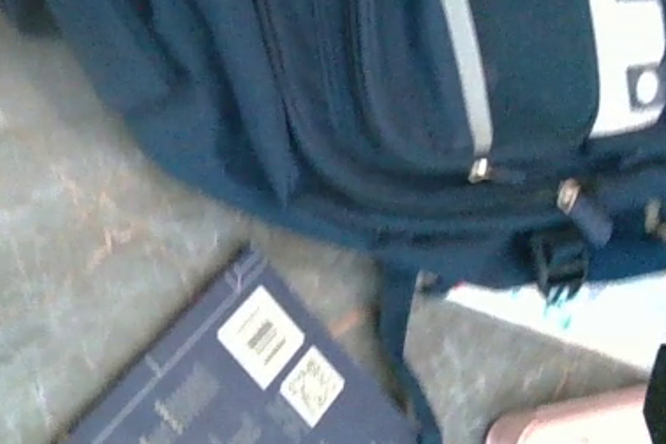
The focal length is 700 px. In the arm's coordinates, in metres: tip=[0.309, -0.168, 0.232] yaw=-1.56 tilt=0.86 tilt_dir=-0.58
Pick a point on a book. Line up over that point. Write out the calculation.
Book: at (245, 432)
Where the gripper would land: (18, 320)
Error right in the image: about 0.097 m
Error up in the image: about -0.051 m
Image right, in the arm's axes = (cos(yaw), sin(yaw)) = (cos(-1.56), sin(-1.56)) = (0.011, -1.000)
Image up, in the arm's axes = (-sin(yaw), cos(yaw)) = (1.000, 0.011)
Move = error right * image right + error up * image up = 0.097 * (0.011, -1.000) + (-0.051) * (1.000, 0.011) = (-0.050, -0.098) m
Target = tip + move = (0.309, -0.168) + (-0.050, -0.098) = (0.259, -0.266) m
Distance to move = sqrt((-0.050)^2 + (-0.098)^2) = 0.110 m
Lined up before moving (within 0.02 m)? 0.110 >= 0.02, so no
